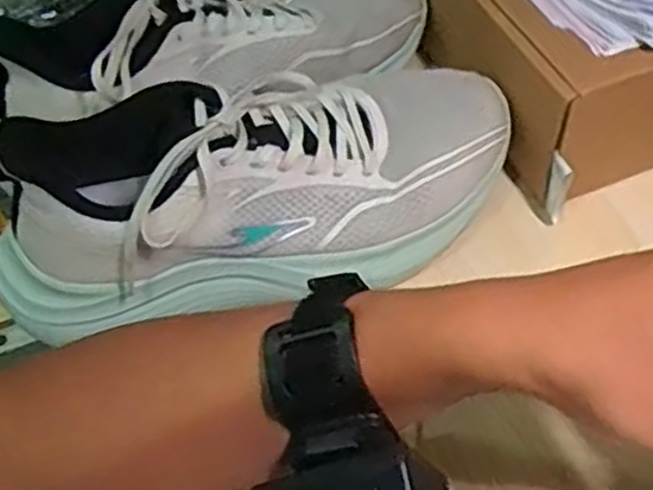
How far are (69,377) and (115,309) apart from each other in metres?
0.06

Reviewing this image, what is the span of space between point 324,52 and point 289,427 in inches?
9.64

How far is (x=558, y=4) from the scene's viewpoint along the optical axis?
418 millimetres

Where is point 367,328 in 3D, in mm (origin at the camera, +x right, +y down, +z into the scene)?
(15, 31, 289)

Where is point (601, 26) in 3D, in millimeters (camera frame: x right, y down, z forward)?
(142, -113, 404)

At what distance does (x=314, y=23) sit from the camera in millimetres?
462

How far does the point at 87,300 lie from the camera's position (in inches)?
14.99

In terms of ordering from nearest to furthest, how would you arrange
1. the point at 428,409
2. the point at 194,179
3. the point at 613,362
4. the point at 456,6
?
1. the point at 613,362
2. the point at 428,409
3. the point at 194,179
4. the point at 456,6

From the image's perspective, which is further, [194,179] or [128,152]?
[128,152]

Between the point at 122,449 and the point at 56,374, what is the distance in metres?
0.05

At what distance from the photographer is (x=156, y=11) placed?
431 mm

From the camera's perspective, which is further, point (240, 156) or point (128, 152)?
point (128, 152)

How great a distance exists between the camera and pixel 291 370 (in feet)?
0.94

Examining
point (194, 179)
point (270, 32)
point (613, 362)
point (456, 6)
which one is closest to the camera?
point (613, 362)

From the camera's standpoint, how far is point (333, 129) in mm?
407

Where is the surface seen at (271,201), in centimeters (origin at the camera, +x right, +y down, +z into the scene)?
(-2.7, -2.2, 38.5)

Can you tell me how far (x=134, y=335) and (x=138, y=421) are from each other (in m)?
0.04

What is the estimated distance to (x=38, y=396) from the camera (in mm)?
324

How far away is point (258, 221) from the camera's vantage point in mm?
383

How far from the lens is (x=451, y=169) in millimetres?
405

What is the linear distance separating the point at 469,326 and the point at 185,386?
0.12 m

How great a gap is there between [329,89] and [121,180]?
123 millimetres
